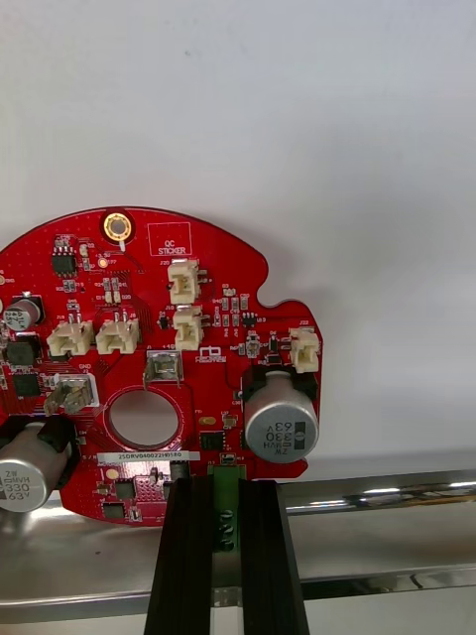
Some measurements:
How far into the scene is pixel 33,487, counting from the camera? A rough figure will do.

3 inches

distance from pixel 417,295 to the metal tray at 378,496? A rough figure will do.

3 inches

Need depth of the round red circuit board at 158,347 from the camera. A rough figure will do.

4 inches

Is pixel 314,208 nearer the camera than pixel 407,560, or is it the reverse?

pixel 314,208

